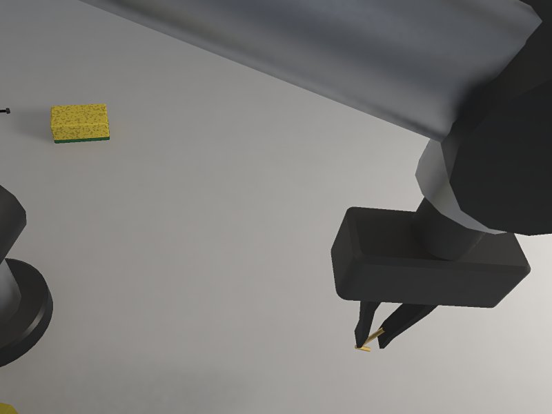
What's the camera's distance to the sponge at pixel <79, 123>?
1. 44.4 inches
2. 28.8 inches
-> 2. 28.8 inches
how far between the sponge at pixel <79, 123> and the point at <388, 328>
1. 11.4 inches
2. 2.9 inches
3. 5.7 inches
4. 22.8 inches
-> 4. 22.8 inches
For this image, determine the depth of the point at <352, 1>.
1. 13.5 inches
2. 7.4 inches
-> 2. 7.4 inches
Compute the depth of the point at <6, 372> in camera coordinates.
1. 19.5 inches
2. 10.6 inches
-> 1. 19.5 inches
